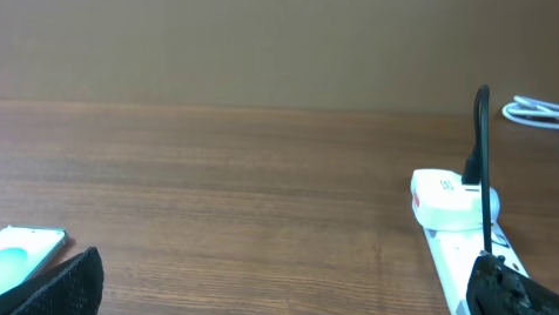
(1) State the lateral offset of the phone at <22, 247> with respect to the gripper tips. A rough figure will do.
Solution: 237 mm left
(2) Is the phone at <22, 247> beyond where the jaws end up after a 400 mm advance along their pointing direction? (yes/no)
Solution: no
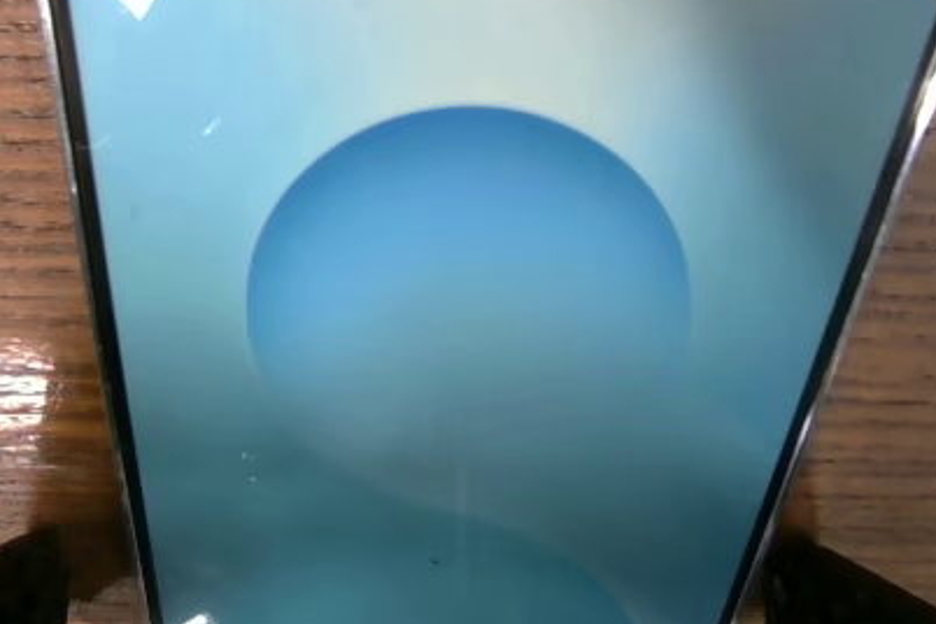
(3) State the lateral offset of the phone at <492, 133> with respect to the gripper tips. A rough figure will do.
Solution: 7 mm right
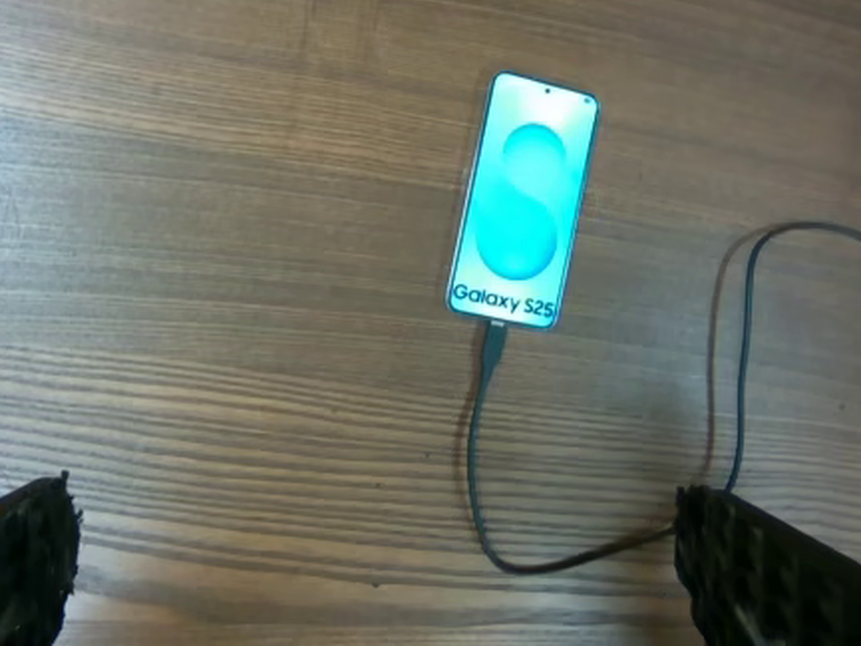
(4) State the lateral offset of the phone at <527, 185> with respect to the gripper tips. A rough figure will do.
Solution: 83 mm right
